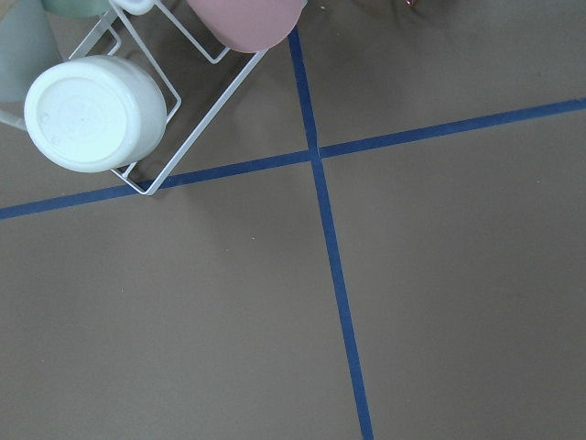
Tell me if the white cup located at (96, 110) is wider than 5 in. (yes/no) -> no
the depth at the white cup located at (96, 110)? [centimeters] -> 22.5 cm
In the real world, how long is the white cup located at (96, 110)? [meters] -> 0.083 m
